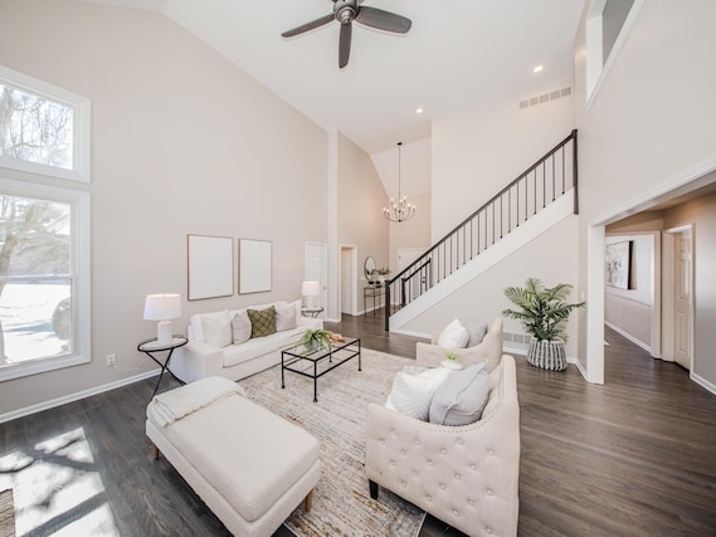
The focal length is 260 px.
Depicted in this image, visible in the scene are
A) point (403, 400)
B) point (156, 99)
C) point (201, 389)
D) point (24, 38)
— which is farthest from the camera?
point (156, 99)

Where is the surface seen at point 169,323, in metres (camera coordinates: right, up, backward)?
(-2.21, -0.64, -2.89)

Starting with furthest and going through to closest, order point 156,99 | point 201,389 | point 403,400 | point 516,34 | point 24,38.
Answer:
point 516,34
point 156,99
point 24,38
point 201,389
point 403,400

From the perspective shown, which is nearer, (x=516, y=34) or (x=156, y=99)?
(x=156, y=99)

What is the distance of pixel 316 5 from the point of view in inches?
133

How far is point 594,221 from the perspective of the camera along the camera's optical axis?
3136mm

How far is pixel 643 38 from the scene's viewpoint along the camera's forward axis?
200 cm

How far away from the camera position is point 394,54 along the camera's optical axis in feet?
13.9

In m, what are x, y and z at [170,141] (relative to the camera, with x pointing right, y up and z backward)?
(-2.65, 1.78, -3.49)

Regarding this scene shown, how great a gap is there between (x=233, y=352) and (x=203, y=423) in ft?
5.17

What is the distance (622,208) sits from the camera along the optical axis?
7.90 ft

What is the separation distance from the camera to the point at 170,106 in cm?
348

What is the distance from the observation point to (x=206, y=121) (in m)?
3.93

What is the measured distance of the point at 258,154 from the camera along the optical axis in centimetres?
480

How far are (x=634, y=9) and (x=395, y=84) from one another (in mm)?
3527

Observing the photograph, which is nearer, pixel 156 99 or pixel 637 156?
pixel 637 156

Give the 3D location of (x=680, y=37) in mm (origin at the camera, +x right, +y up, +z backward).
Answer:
(1859, 1344, -1572)

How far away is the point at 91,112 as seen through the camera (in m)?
2.79

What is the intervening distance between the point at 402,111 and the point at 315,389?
5.86 meters

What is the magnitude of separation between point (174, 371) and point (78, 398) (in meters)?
0.88

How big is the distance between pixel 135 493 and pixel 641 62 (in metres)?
4.75

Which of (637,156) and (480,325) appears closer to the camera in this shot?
(637,156)

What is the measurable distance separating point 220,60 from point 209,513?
5728 mm
